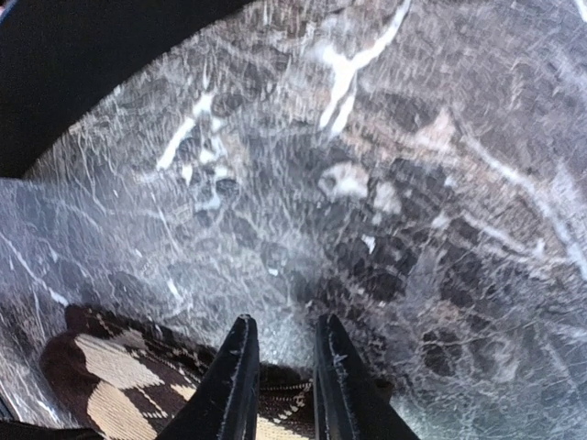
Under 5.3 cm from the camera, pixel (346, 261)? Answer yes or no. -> no
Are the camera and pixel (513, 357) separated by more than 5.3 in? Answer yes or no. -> no
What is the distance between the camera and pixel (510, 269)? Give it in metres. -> 0.088 m
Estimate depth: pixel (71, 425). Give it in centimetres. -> 15.6 cm
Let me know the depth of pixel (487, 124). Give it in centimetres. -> 9.0 cm
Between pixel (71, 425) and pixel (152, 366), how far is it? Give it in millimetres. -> 136 mm
